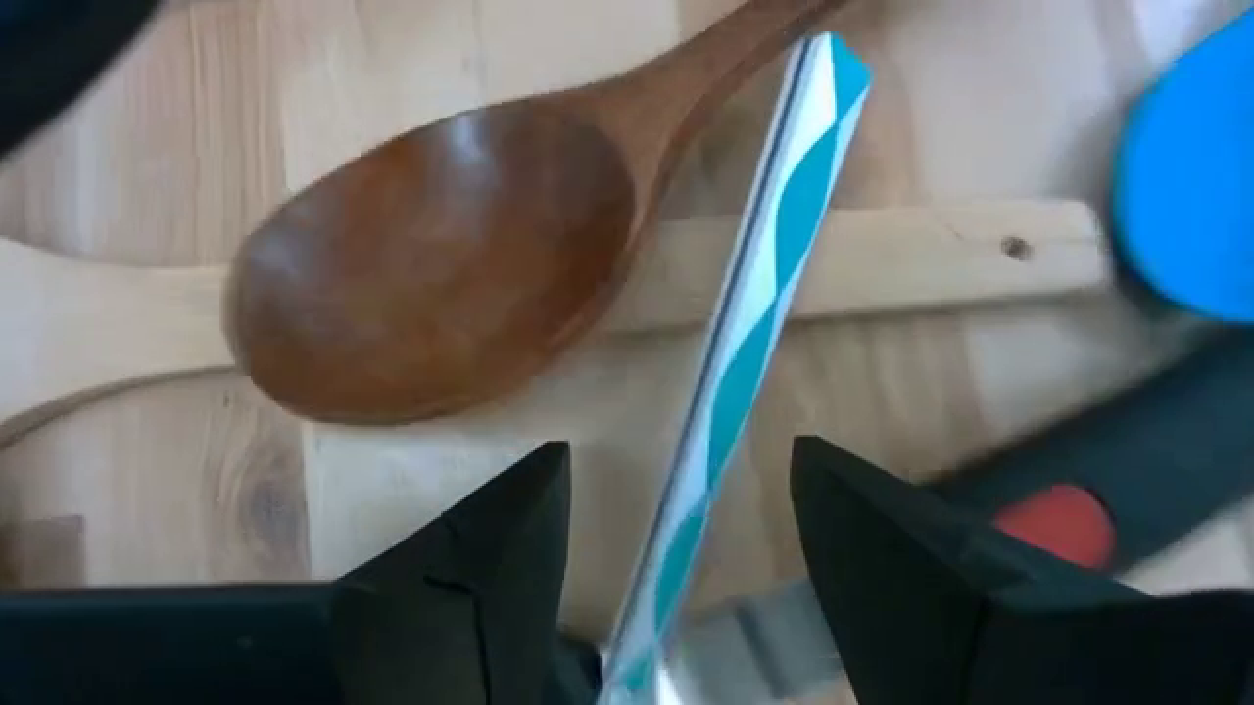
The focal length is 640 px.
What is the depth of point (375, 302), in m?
0.102
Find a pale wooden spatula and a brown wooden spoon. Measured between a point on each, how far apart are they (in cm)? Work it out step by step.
Pale wooden spatula: pixel (941, 255), depth ≈ 12.2 cm
Brown wooden spoon: pixel (434, 255), depth ≈ 10.2 cm
Difference in the image plane ≈ 9.2 cm
Depth difference = 12.2 − 10.2 = 2.0 cm
Total distance = √(difference in the image plane² + depth difference²) = √(9.2² + 2.0²) = 9.4 cm
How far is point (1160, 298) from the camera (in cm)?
12.4
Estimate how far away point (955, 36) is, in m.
0.133
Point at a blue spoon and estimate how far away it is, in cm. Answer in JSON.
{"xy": [1196, 177], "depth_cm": 12.0}
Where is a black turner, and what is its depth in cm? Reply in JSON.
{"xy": [1098, 470], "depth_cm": 9.8}
